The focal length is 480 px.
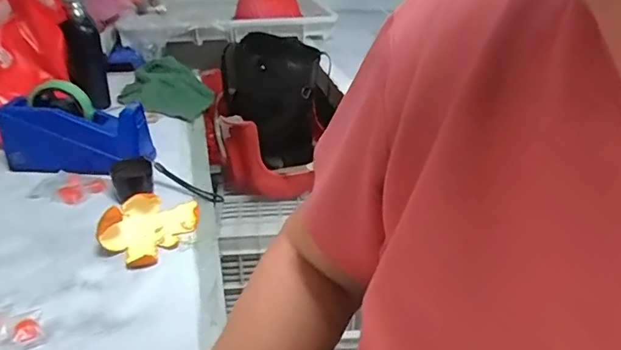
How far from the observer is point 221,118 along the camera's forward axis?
2.678 feet

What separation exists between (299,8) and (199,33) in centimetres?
34.2

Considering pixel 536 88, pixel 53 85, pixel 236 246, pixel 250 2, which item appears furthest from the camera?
pixel 250 2

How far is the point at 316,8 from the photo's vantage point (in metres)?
1.459

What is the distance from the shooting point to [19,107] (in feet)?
2.248

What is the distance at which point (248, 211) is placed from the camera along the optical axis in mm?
914

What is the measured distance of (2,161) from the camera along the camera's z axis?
29.84 inches

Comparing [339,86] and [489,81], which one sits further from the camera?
[339,86]

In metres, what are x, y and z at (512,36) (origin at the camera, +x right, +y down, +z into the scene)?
(0.079, -0.054, 0.185)

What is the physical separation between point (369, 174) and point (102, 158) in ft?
1.975

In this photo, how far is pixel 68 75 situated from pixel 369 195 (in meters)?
1.055

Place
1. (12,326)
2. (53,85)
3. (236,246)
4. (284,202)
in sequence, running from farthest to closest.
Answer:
(284,202), (236,246), (53,85), (12,326)

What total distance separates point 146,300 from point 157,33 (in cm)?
100.0

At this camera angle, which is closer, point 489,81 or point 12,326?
point 489,81

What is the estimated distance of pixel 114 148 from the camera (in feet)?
2.333

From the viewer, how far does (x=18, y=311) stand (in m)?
0.466

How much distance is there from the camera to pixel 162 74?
103.6cm

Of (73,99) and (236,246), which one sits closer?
(73,99)

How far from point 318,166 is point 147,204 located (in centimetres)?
30.3

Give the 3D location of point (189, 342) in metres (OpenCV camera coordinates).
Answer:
(-0.113, 0.156, 0.444)

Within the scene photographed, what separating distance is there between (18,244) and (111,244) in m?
0.122

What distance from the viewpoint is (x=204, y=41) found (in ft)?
4.257

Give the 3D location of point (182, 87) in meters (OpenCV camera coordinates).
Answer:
(-0.287, -0.197, 1.071)
